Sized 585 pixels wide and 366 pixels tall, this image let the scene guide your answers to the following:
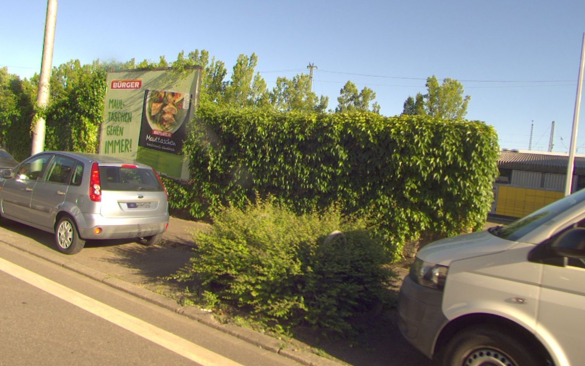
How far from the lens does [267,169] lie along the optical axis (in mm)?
8381

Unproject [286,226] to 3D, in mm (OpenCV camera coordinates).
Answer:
(-76, 558, 5493)

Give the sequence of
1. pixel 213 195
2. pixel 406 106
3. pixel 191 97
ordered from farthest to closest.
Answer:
pixel 406 106 → pixel 191 97 → pixel 213 195

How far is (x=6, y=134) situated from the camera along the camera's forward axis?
46.1 ft

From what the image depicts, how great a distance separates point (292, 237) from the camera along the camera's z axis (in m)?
4.64

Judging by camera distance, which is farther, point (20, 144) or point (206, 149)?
point (20, 144)

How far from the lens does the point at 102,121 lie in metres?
11.5

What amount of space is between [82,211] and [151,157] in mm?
4820

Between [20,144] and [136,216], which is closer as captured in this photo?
[136,216]

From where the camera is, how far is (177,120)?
10.0m

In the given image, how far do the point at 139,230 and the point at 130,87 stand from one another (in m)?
6.02

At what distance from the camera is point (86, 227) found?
579cm

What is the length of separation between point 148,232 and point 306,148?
334 cm

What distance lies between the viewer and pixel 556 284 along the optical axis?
2.79m

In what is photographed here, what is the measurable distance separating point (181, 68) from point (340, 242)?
7.02 meters

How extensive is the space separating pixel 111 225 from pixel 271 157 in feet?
11.4

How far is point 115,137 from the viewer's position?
11.3 metres

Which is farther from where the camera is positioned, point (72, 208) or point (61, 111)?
point (61, 111)

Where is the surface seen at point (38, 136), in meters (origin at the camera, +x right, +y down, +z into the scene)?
(-7.79, -1.37, 12.44)

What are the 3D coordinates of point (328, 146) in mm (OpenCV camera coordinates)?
(679, -663, 7682)

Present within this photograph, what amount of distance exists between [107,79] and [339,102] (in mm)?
18834

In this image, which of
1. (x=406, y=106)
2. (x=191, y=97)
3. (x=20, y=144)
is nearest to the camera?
(x=191, y=97)

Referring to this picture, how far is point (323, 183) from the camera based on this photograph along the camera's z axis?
25.5 ft
